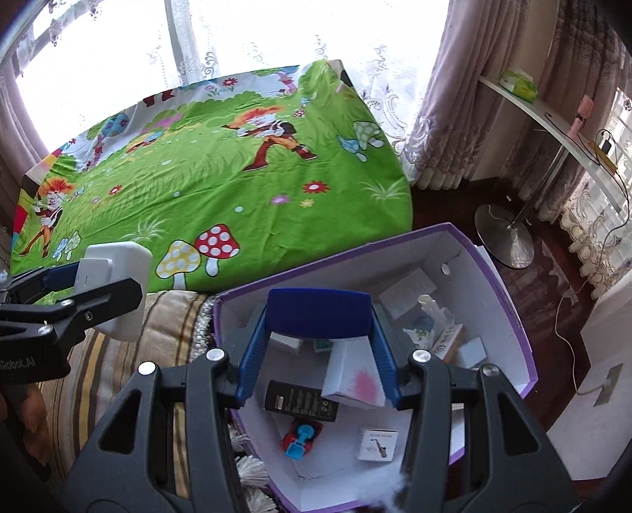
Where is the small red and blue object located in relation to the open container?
Inside the open container
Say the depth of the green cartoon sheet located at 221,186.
332 millimetres
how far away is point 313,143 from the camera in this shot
401 millimetres
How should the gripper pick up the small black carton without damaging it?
It should grasp the carton gently by its opposite sides so that the cardboard is not crushed.
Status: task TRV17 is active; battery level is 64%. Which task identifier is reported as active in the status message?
The active task identifier is TRV17.
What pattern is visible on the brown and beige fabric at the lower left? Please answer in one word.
Stripes
